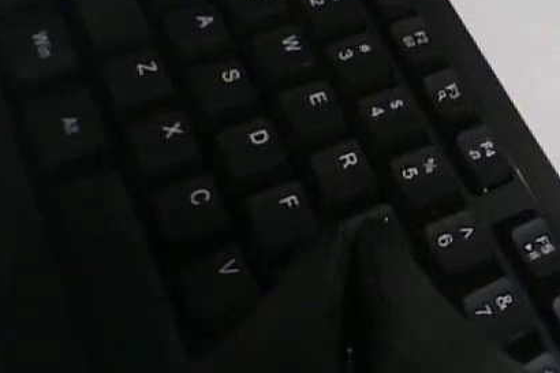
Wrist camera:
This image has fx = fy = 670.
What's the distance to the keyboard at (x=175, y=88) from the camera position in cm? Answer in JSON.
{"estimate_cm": 17.5}
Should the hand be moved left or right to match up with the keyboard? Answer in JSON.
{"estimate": "left"}
